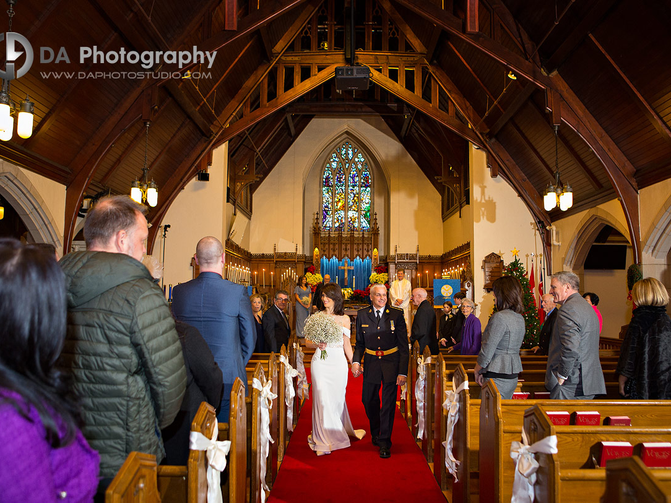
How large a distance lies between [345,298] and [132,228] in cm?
1039

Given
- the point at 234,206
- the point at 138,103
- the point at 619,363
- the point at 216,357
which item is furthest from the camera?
the point at 234,206

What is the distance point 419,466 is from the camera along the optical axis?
417cm

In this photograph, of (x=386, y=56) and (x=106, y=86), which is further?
(x=386, y=56)

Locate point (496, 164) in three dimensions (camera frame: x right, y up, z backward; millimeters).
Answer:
(3345, 1811, -10234)

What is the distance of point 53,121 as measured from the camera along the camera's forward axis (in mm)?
6603

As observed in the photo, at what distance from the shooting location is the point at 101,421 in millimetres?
1557

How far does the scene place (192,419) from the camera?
88.2 inches

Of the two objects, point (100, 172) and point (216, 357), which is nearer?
point (216, 357)

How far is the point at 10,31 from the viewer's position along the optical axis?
4707mm

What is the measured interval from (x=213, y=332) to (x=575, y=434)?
6.24 ft

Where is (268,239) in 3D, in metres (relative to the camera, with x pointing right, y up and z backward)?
(-2.17, 0.41, -16.13)

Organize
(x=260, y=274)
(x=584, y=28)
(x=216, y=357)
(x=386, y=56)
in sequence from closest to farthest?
1. (x=216, y=357)
2. (x=584, y=28)
3. (x=386, y=56)
4. (x=260, y=274)

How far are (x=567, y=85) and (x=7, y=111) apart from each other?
715 cm

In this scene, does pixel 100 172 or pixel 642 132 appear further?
pixel 100 172

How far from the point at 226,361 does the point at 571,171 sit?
8.20m

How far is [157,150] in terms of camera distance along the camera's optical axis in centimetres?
938

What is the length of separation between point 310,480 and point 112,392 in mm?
2665

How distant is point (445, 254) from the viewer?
1501 cm

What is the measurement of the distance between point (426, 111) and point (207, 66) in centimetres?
431

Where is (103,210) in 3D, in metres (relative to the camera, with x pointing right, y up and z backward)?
(-0.85, 0.15, -1.81)

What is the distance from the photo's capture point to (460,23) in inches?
284

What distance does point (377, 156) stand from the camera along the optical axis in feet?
54.8
